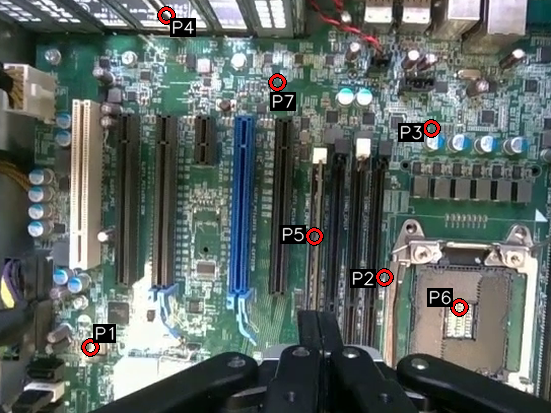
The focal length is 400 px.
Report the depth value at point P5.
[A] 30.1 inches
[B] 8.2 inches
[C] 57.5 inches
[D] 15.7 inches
B
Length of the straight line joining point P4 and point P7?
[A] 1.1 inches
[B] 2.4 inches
B
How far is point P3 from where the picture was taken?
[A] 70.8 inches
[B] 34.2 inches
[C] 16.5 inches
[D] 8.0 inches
D
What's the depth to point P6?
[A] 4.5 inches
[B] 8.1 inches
B
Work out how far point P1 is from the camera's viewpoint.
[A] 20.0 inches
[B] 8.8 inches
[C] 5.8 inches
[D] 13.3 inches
B
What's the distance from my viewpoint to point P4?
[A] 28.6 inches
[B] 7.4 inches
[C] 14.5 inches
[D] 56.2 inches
B
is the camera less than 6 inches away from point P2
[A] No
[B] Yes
A
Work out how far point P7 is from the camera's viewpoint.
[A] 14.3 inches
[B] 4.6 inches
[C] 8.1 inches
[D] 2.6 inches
C
